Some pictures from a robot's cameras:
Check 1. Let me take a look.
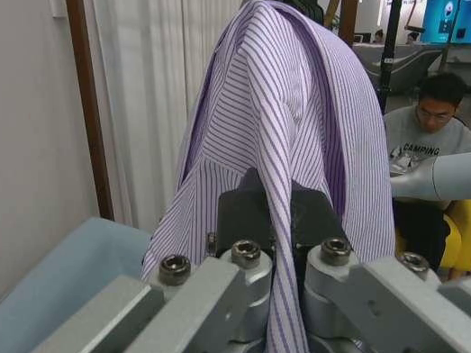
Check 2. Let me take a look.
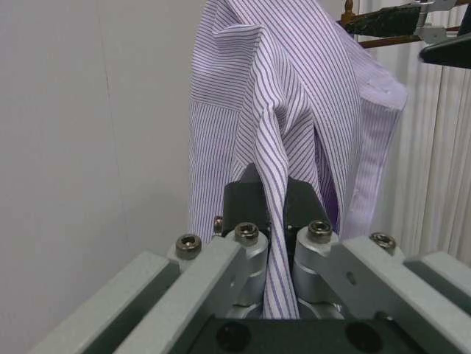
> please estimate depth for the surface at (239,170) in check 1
20.4 cm.
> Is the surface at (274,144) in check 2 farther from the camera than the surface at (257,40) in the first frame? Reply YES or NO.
NO.
